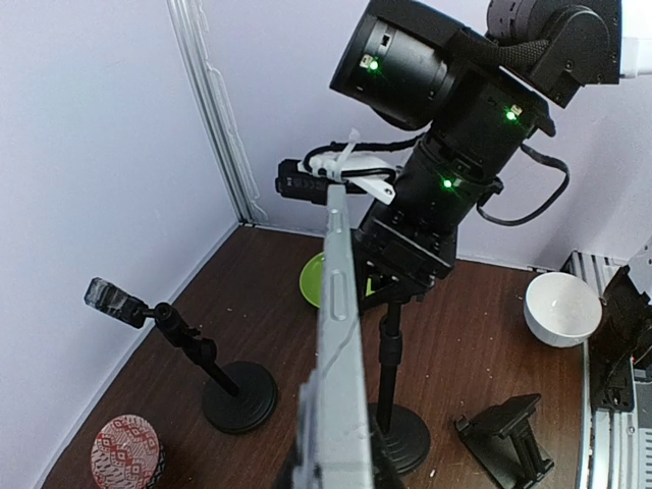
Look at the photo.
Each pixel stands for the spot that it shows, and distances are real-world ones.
[INFO] distance between point (406, 448) and point (457, 278): 304 millimetres
[INFO] front-most of point (300, 280), point (404, 258): Point (404, 258)
[INFO] point (175, 349) observed depth: 523 millimetres
[INFO] farther of point (443, 464) and point (457, 278): Point (457, 278)
[INFO] depth to point (100, 472): 318 millimetres
